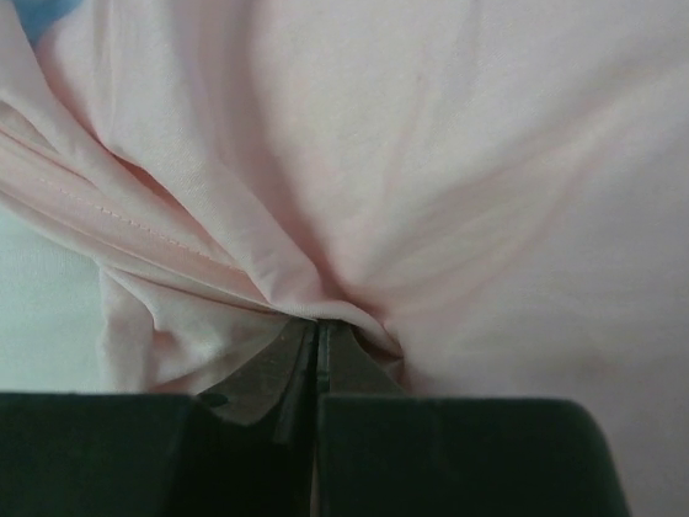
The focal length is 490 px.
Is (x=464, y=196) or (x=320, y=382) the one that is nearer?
(x=320, y=382)

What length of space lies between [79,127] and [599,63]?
13.9 centimetres

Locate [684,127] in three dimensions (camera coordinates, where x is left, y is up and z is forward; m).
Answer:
(-0.074, 0.029, 0.104)

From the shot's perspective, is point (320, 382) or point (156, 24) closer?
point (320, 382)

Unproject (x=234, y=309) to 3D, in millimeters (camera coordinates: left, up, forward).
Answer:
(31, -14, 135)

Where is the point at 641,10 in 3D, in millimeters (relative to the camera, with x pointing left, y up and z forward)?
(-64, 54, 104)

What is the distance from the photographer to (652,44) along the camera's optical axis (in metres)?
0.104

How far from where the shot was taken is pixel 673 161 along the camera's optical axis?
106 millimetres

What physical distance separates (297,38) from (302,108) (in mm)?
19

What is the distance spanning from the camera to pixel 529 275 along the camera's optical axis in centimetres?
11.4

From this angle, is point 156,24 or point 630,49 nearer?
point 630,49

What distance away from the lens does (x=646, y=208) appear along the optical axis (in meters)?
0.107

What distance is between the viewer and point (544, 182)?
0.373 feet

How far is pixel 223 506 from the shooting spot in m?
0.044

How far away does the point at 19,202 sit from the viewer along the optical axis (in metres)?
0.146

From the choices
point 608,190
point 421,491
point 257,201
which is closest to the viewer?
point 421,491

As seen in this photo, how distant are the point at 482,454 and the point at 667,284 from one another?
98 mm

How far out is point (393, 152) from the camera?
12.2 cm

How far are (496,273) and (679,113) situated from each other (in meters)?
0.052

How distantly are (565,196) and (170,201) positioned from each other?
4.15 inches

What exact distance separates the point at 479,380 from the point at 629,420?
0.116 ft

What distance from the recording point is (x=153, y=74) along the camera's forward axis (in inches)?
5.04

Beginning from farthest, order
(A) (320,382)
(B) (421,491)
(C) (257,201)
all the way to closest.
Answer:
(C) (257,201) → (A) (320,382) → (B) (421,491)
